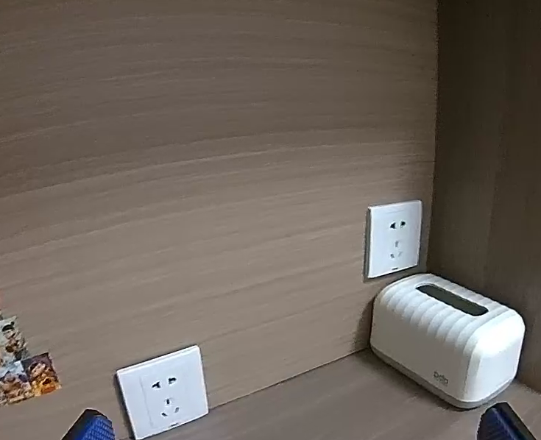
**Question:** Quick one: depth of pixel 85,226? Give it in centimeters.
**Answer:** Pixel 85,226 sits about 34.5 cm away.

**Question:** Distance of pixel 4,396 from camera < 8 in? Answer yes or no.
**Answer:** no

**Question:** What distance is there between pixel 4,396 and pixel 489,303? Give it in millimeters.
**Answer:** My estimate is 501 mm.

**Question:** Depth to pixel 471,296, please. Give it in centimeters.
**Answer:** I'd say 47.2 cm.

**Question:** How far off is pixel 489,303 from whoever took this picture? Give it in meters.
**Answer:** I'd estimate 0.453 m.

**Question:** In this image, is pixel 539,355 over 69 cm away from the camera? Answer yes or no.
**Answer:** no

